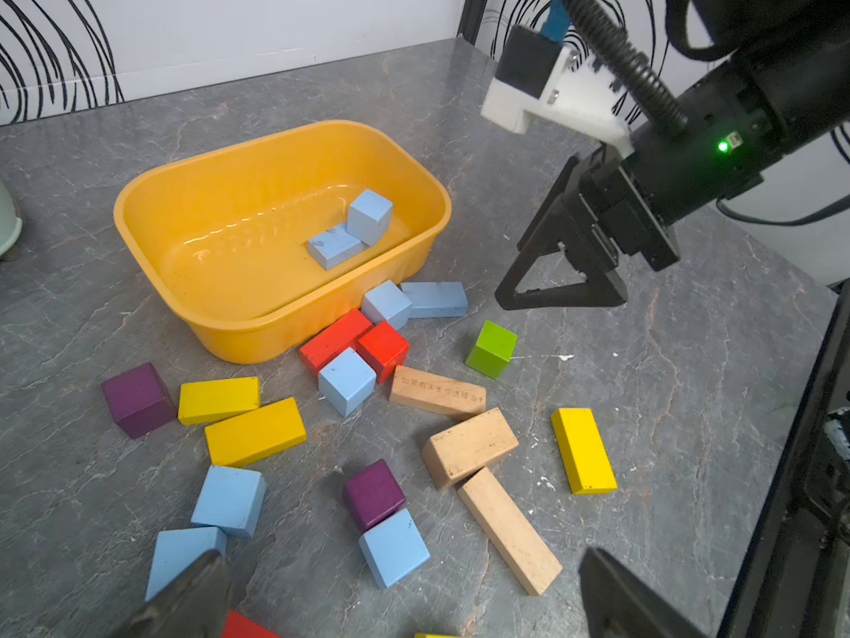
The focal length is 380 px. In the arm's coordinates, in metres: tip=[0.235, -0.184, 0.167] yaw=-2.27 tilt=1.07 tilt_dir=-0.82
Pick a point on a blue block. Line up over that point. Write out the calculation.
Blue block: at (392, 544)
Spot straight below the gripper: (346, 589)
Error right in the image ≈ 0.022 m
Error up in the image ≈ 0.020 m
Image right, in the arm's axes = (cos(yaw), sin(yaw)) = (cos(-2.27), sin(-2.27)) = (-0.644, -0.765)
Image up, in the arm's axes = (-sin(yaw), cos(yaw)) = (0.765, -0.644)
Move = error right × image right + error up × image up = 0.022 × (-0.644, -0.765) + 0.020 × (0.765, -0.644) = (0.001, -0.030) m
Target = tip + move = (0.235, -0.184) + (0.001, -0.030) = (0.236, -0.214) m
Length of the move = √(0.001² + (-0.030)²) = 0.030 m
Lined up already (within 0.02 m)? 0.030 ≥ 0.02, so no
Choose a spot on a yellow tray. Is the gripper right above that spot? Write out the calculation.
Yellow tray: at (219, 217)
Spot straight below the gripper: (346, 589)
Error right in the image ≈ -0.137 m
Error up in the image ≈ 0.269 m
Image right, in the arm's axes = (cos(yaw), sin(yaw)) = (cos(-2.27), sin(-2.27)) = (-0.644, -0.765)
Image up, in the arm's axes = (-sin(yaw), cos(yaw)) = (0.765, -0.644)
Move = error right × image right + error up × image up = -0.137 × (-0.644, -0.765) + 0.269 × (0.765, -0.644) = (0.294, -0.068) m
Target = tip + move = (0.235, -0.184) + (0.294, -0.068) = (0.529, -0.252) m
Length of the move = √(0.294² + (-0.068)²) = 0.302 m
Lined up (within 0.02 m)? 0.302 ≥ 0.02, so no
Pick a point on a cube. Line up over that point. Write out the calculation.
Cube: at (136, 396)
Spot straight below the gripper: (346, 589)
Error right in the image ≈ -0.139 m
Error up in the image ≈ 0.094 m
Image right, in the arm's axes = (cos(yaw), sin(yaw)) = (cos(-2.27), sin(-2.27)) = (-0.644, -0.765)
Image up, in the arm's axes = (-sin(yaw), cos(yaw)) = (0.765, -0.644)
Move = error right × image right + error up × image up = -0.139 × (-0.644, -0.765) + 0.094 × (0.765, -0.644) = (0.161, 0.046) m
Target = tip + move = (0.235, -0.184) + (0.161, 0.046) = (0.396, -0.138) m
Length of the move = √(0.161² + 0.046²) = 0.167 m
Lined up already (within 0.02 m)? 0.167 ≥ 0.02, so no
